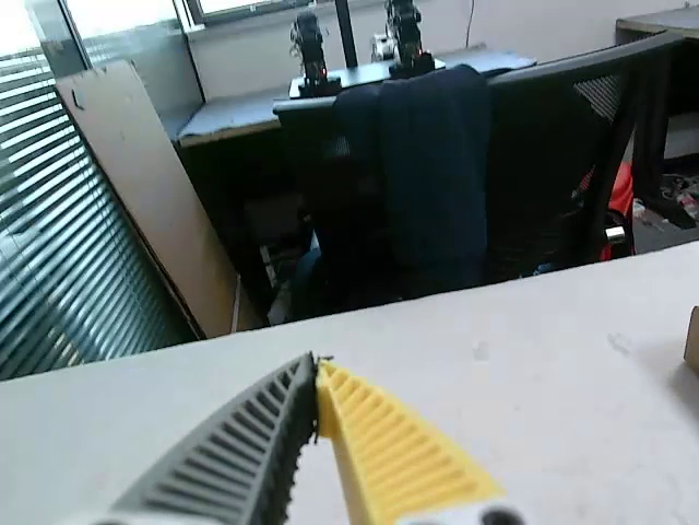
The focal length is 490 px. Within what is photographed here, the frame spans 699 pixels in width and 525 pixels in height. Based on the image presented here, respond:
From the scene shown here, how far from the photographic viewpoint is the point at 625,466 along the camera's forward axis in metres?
0.308

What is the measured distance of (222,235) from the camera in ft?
5.978

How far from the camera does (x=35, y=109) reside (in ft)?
2.965

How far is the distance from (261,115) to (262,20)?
22.91 inches

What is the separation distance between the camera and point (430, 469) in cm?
8.4

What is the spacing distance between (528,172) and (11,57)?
895 millimetres

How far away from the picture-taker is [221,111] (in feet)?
6.381

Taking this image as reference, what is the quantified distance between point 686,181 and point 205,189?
1.980 meters

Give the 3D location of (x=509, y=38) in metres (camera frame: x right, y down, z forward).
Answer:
(0.626, -0.886, 1.944)

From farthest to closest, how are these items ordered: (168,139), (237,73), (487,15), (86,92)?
1. (237,73)
2. (487,15)
3. (168,139)
4. (86,92)

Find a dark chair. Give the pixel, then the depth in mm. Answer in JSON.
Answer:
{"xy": [535, 164], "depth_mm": 647}

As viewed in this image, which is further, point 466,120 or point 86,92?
point 86,92

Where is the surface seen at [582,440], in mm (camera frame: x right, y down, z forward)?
(155, 117, 329)

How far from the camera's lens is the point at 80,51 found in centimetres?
112.5

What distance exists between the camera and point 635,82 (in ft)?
1.970

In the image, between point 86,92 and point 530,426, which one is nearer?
point 530,426

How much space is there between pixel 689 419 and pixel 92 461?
448mm

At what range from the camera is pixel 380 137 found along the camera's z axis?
20.54 inches
